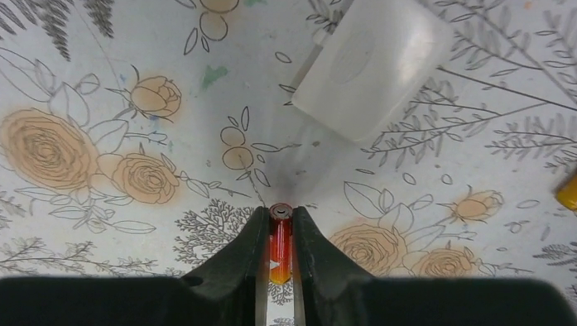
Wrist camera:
Prompt: In terms of distance from the camera, does the point at (493,222) exceed the point at (35,112)? Answer in JSON.
Response: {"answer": true}

Prompt: So how far away from us is the point at (192,177) in this picture? Measure in centimetres. Answer in JSON.
Response: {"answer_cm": 15.2}

Prompt: Is the point at (41,120) more distant from the camera than 11 centimetres? Answer in JSON.
Response: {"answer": true}

Prompt: What's the range from the camera to the point at (269,189)? Measure in centimetres. Answer in JSON.
Response: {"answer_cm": 15.4}

Prompt: I need to know which is nearer the camera, the point at (367,127) or the point at (252,197). Answer in JSON.
Response: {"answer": "point at (367,127)"}

